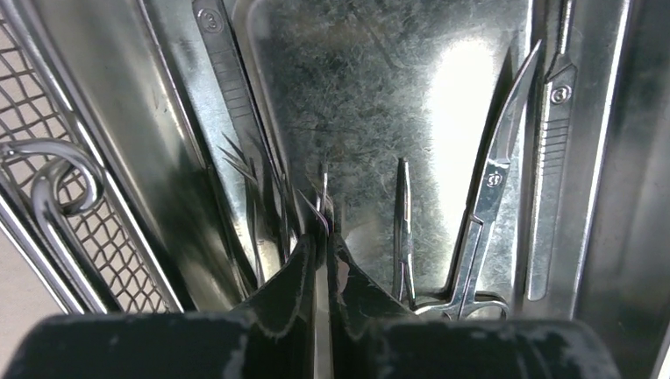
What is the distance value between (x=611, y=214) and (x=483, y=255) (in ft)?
0.160

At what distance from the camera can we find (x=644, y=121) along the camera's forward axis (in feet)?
0.412

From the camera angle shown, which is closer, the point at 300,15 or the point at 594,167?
the point at 300,15

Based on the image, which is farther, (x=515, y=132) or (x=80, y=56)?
(x=515, y=132)

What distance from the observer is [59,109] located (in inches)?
3.26

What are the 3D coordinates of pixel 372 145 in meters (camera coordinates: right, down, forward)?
(0.013, -0.015, 0.133)

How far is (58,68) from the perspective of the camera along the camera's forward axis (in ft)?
0.263

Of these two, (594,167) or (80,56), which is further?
(594,167)

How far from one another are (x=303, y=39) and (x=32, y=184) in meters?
0.080

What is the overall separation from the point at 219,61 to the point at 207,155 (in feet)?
0.109

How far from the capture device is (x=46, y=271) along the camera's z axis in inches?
3.17

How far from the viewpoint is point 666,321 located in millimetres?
126

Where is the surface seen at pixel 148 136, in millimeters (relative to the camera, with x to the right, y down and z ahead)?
(-55, -16, 110)

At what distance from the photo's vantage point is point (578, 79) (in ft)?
0.411

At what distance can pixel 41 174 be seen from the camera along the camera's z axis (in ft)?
0.251

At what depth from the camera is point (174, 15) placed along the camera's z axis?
0.111 metres

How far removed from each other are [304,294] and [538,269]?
0.403 feet

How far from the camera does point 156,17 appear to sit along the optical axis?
0.111 meters

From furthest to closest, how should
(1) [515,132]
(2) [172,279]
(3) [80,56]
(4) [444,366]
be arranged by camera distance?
(1) [515,132] > (2) [172,279] > (3) [80,56] > (4) [444,366]

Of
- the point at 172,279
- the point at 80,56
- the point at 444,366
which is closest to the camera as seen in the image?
the point at 444,366

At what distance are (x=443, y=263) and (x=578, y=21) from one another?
97 mm

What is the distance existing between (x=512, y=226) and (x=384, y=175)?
58mm

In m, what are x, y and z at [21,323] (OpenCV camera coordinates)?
(-0.155, 0.066, 0.182)
